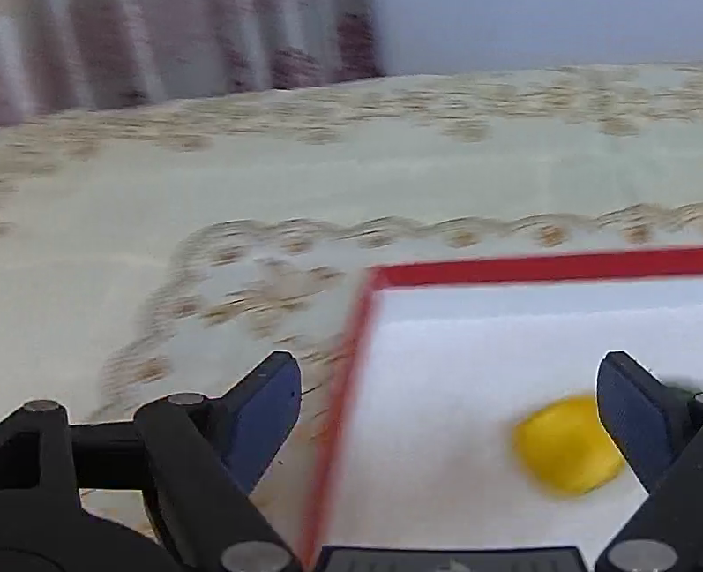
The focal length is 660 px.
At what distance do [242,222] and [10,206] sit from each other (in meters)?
0.251

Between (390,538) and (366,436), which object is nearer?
(390,538)

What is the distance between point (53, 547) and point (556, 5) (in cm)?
124.9

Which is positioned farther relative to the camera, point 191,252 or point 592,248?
point 191,252

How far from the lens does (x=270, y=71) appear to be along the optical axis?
122.7 cm

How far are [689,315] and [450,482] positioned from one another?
0.496ft

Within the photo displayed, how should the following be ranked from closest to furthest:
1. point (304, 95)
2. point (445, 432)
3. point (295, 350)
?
point (445, 432), point (295, 350), point (304, 95)

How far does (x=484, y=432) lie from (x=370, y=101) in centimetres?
37.7

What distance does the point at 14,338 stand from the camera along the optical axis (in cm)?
39.4

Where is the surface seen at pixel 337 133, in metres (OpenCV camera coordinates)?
(-0.013, -0.124, 0.534)

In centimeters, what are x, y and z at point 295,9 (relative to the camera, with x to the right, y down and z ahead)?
(-12.1, -53.0, 120.4)

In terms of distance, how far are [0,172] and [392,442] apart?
51.9 cm

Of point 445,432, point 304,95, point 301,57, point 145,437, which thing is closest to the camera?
point 145,437

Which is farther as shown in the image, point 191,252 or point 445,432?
point 191,252

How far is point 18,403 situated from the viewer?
0.348 meters

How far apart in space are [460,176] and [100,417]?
287 millimetres

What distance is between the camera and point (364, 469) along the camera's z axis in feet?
0.923

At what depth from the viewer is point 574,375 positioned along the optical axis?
296mm

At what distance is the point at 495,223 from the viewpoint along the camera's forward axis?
0.406 meters

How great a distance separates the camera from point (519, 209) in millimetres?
414

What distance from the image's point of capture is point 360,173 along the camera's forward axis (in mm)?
481

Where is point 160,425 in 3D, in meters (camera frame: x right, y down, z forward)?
(-0.029, 0.021, 0.095)

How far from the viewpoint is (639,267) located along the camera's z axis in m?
0.309
